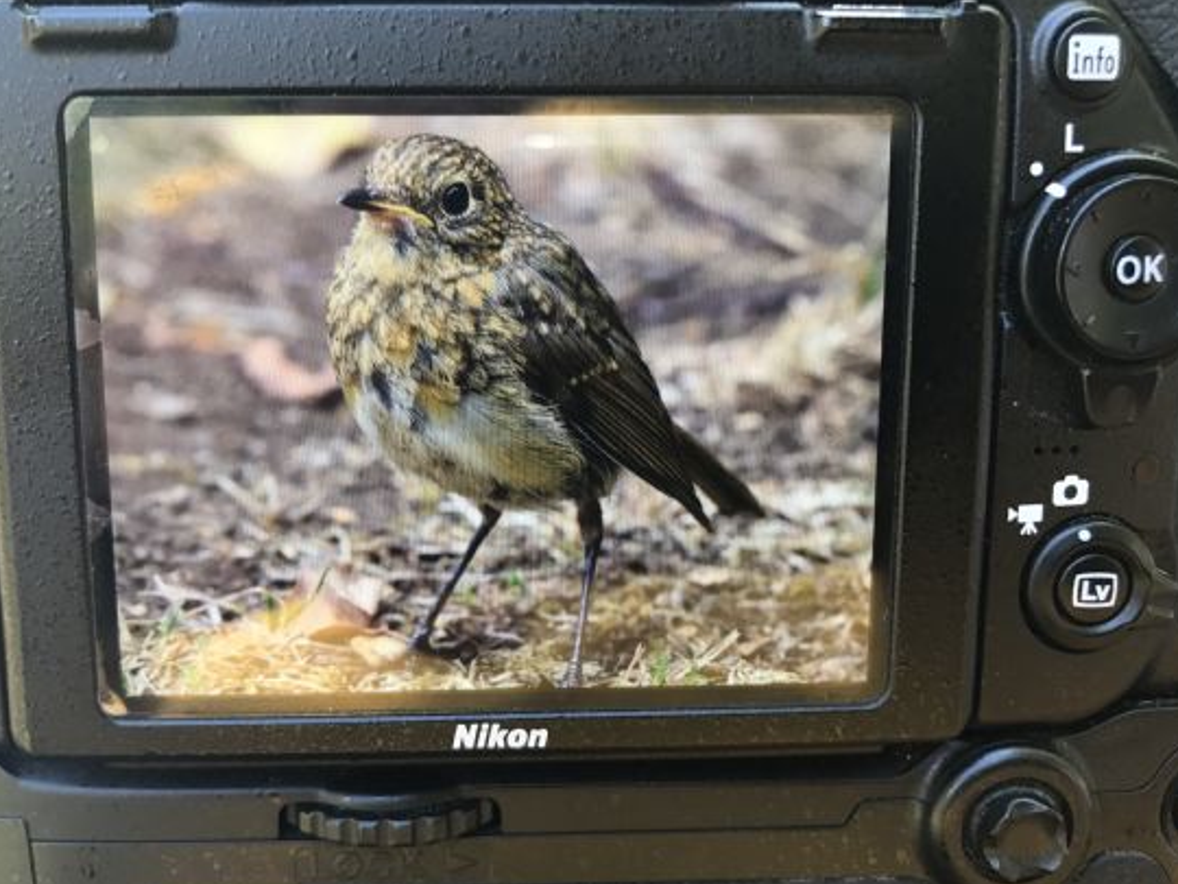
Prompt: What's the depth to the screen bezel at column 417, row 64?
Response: 146 mm

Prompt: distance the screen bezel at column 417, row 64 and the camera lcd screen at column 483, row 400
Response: 29 mm

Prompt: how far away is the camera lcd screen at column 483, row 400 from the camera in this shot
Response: 156 mm

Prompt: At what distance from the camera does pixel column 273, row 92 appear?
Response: 146 mm

